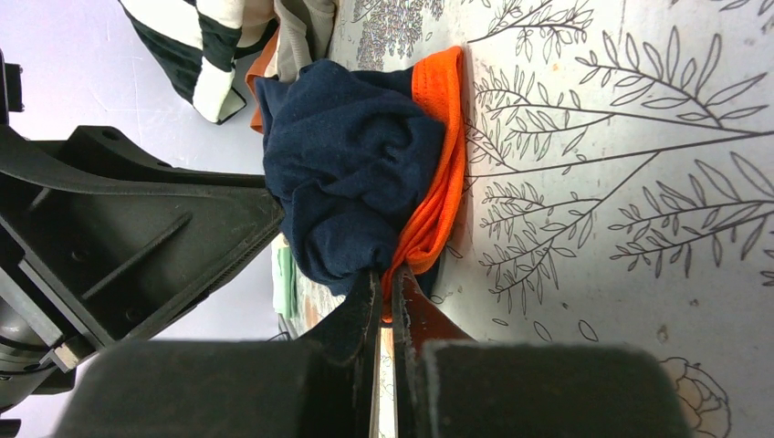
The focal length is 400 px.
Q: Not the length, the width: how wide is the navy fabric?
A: 63 mm.
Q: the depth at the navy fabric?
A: 136 mm.
